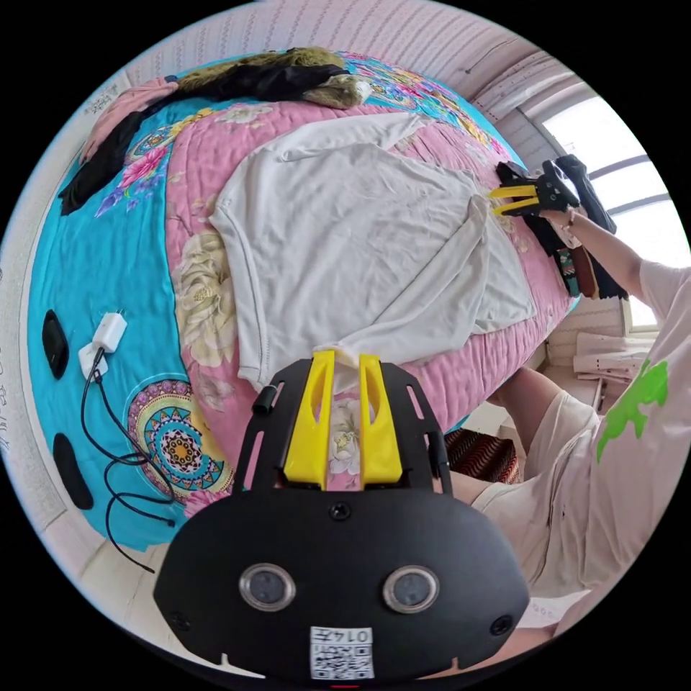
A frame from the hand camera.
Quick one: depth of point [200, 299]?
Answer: About 21.4 centimetres.
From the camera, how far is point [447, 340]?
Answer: About 30.7 centimetres.
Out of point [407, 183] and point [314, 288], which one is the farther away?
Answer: Point [407, 183].
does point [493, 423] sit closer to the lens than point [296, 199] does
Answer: Nope.
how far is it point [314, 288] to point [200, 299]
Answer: About 15.1 centimetres.
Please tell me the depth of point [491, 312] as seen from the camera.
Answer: About 35.8 centimetres.
